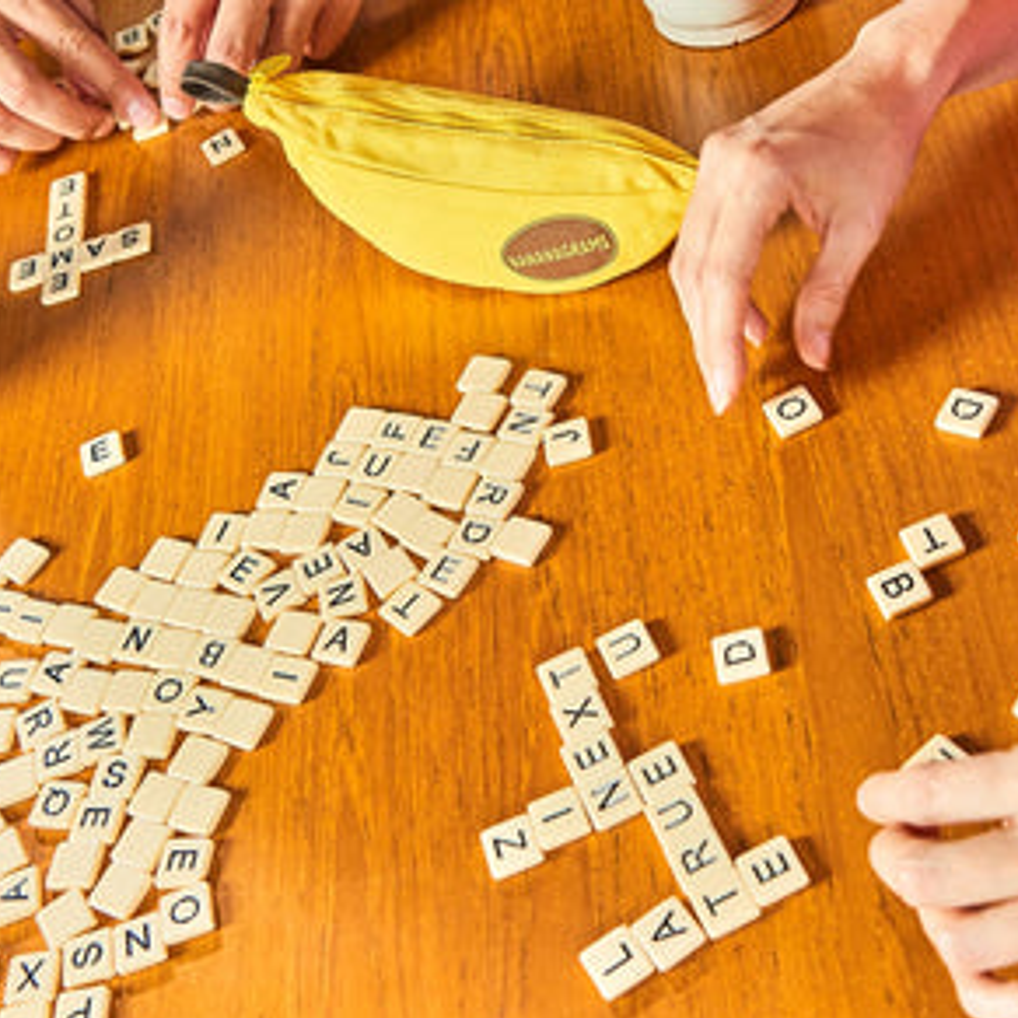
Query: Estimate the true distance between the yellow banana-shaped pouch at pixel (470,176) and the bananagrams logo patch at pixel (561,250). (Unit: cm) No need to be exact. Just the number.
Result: 5
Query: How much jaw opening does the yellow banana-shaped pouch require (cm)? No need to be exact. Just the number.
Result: 8
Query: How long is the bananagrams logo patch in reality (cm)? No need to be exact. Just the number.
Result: 5
